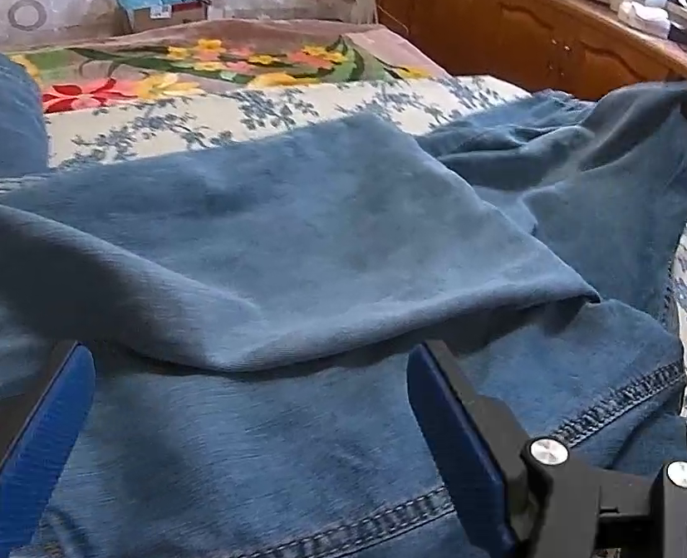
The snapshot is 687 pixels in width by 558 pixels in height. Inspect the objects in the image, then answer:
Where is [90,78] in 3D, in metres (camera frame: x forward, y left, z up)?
(1.077, 0.612, 0.487)

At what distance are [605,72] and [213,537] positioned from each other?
1.64m

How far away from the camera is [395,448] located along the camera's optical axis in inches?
6.92

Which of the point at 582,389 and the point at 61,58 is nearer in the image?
the point at 582,389

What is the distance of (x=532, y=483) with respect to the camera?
76mm

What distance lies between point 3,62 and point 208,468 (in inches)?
13.47

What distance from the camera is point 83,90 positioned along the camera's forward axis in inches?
40.46

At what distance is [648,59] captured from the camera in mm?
1202

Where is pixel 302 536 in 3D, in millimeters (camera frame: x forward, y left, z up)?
(145, 9, -80)

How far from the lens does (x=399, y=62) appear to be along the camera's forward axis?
1370 millimetres

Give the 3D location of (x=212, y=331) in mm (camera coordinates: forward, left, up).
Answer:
(186, 48, -20)

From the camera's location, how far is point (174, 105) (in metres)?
0.41

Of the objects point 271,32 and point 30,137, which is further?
point 271,32

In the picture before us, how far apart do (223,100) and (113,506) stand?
14.90 inches

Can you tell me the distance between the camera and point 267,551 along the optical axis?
0.14 metres

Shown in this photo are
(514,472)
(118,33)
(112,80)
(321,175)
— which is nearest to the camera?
(514,472)

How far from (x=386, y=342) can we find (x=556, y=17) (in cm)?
165.5

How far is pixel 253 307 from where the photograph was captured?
207mm

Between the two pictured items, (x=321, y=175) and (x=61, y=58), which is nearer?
(x=321, y=175)

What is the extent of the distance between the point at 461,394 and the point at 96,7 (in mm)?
2216

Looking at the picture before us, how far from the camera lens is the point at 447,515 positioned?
157mm

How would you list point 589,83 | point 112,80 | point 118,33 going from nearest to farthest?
point 112,80
point 589,83
point 118,33

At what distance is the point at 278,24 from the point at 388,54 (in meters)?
0.36
